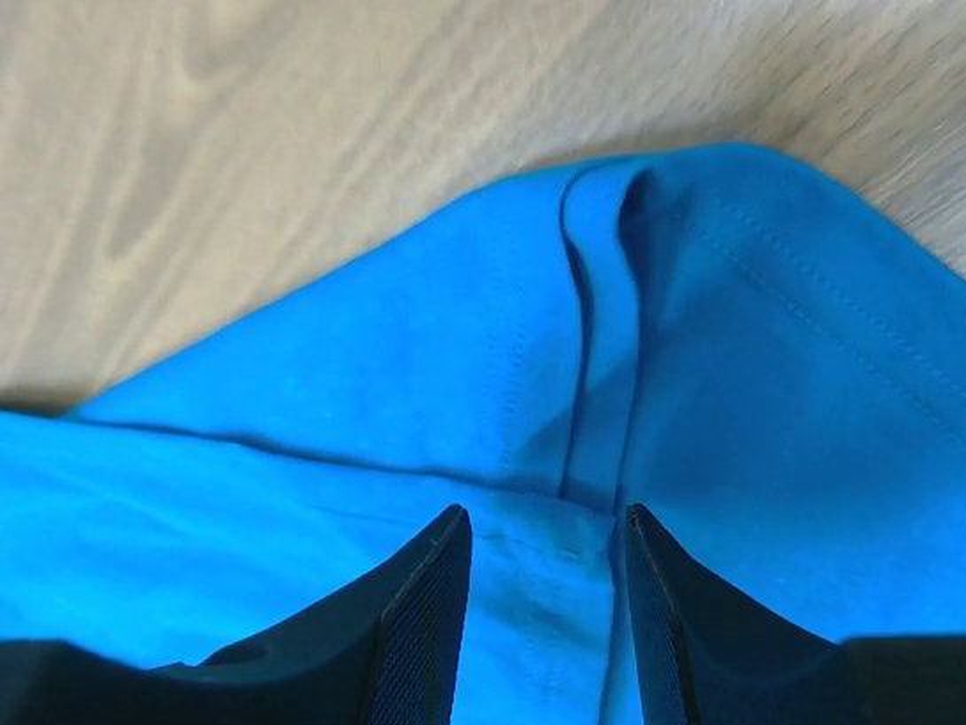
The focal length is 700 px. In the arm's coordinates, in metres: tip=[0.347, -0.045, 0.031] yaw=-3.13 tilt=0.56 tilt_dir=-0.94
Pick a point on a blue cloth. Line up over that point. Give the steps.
Blue cloth: pixel (699, 335)
Where the gripper would land: (567, 489)
Error right in the image ≈ 0.027 m
Error up in the image ≈ 0.039 m
Image right, in the arm's axes = (cos(yaw), sin(yaw)) = (cos(-3.13), sin(-3.13)) = (-1.000, -0.012)
Image up, in the arm's axes = (-sin(yaw), cos(yaw)) = (0.012, -1.000)
Move = error right × image right + error up × image up = 0.027 × (-1.000, -0.012) + 0.039 × (0.012, -1.000) = (-0.027, -0.039) m
Target = tip + move = (0.347, -0.045) + (-0.027, -0.039) = (0.320, -0.084) m
Distance to move = √((-0.027)² + (-0.039)²) = 0.047 m
Lined up before the move (within 0.02 m)? 0.047 ≥ 0.02, so no
